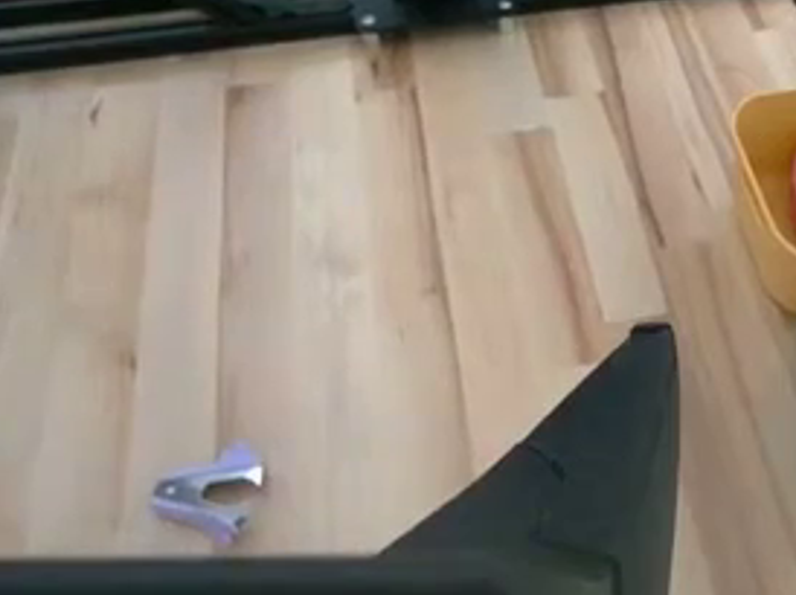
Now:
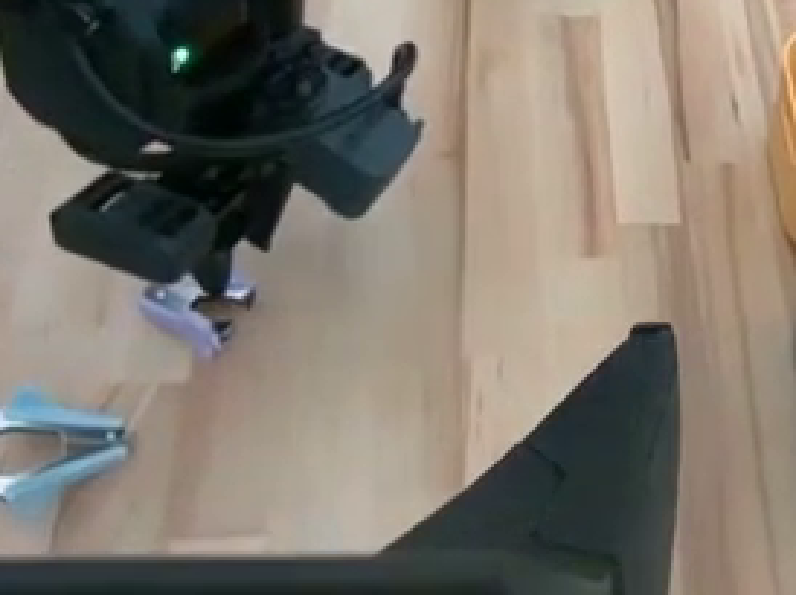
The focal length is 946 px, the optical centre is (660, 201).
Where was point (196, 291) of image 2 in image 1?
[205, 478]
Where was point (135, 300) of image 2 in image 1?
[147, 496]
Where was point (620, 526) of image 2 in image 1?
on the gripper
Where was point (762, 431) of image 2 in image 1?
[787, 499]
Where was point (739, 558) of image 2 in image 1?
out of view
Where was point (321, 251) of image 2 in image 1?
[321, 411]
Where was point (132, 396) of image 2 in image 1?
out of view
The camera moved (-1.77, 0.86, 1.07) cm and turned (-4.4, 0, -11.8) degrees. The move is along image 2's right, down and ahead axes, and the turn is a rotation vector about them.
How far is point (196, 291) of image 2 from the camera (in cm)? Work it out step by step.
In image 1: (205, 478)
Lens distortion: small
With the camera's turn undone = (205, 478) rotated by (4.4, 0, 11.8) degrees = (173, 305)
Parallax in x = 173 - 196 = -23 px
Pixels from centre = 173 - 660 = -487 px
Depth = (focal length · move right - pixels from centre · move ahead) / parallax = (946 · (-1.77) - (-487) · 1.07) / (-23) = (-1674.42 - (-521.09)) / (-23) = -1153.33 / (-23) = 50.1 cm
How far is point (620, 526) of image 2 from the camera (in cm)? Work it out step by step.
In image 1: it moves with the camera, so can't triangulate
Depth by eye ≈ 6.1 cm
